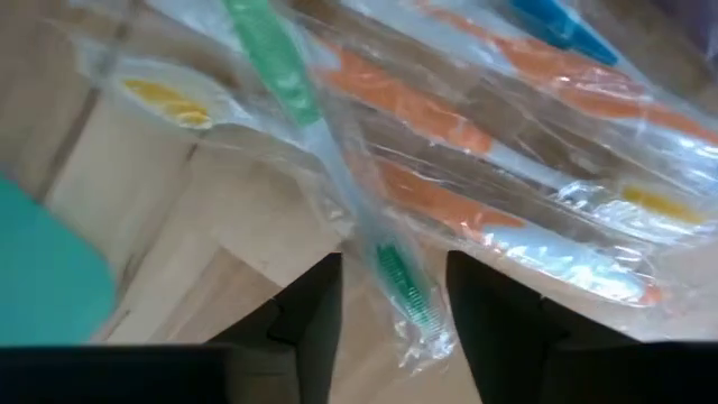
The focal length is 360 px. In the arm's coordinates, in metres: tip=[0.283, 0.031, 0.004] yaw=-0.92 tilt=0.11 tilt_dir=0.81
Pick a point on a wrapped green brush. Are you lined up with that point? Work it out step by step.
Wrapped green brush: at (387, 275)
Where the gripper would land: (397, 247)
Gap right in the picture: about -0.003 m
Gap up in the picture: about -0.011 m
Picture right, in the arm's axes = (cos(yaw), sin(yaw)) = (cos(-0.92), sin(-0.92)) = (0.606, -0.796)
Picture up, in the arm's axes = (-sin(yaw), cos(yaw)) = (0.796, 0.606)
Move = gap right * picture right + gap up * picture up = -0.003 * (0.606, -0.796) + (-0.011) * (0.796, 0.606) = (-0.011, -0.004) m
New position = tip + move = (0.283, 0.031) + (-0.011, -0.004) = (0.272, 0.027) m
Distance to move = sqrt((-0.011)^2 + (-0.004)^2) = 0.012 m
Lined up (within 0.02 m)? 0.012 < 0.02, so yes
